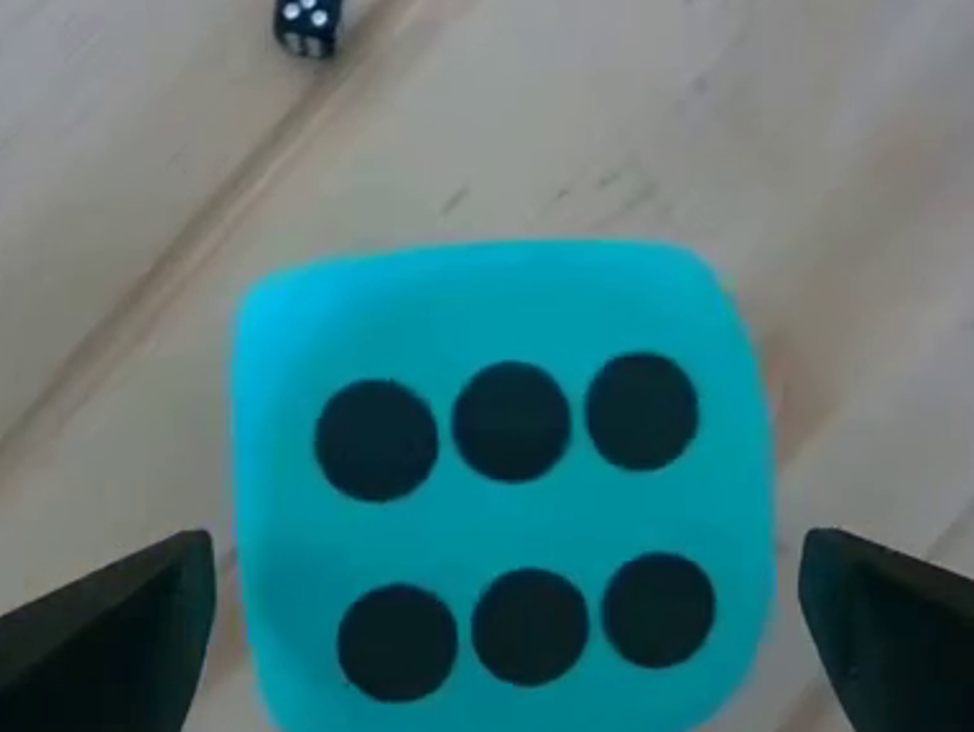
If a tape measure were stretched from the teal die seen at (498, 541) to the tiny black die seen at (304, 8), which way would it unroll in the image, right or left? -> left
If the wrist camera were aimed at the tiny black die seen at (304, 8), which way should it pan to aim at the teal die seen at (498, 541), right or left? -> right
